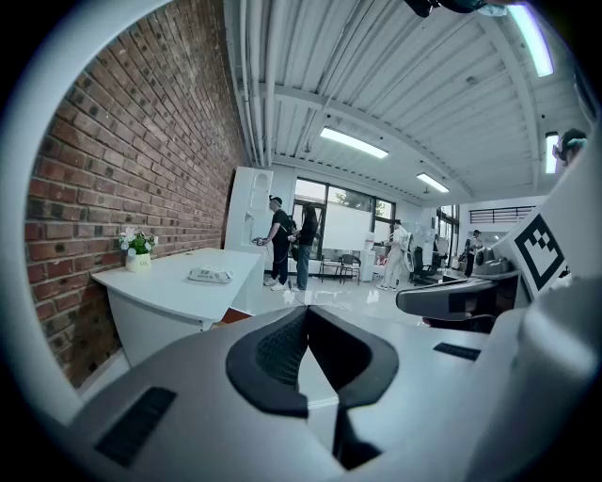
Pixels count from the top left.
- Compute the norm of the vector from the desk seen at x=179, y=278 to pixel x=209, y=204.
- 3.6 ft.
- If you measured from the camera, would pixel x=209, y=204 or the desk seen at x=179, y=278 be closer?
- The desk seen at x=179, y=278.
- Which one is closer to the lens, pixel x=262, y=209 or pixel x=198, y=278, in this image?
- Pixel x=198, y=278.
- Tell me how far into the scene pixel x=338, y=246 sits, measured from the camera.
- 12.7 ft.
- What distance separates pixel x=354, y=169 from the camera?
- 11.4 ft.
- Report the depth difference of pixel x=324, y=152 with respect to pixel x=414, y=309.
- 9.2 ft.
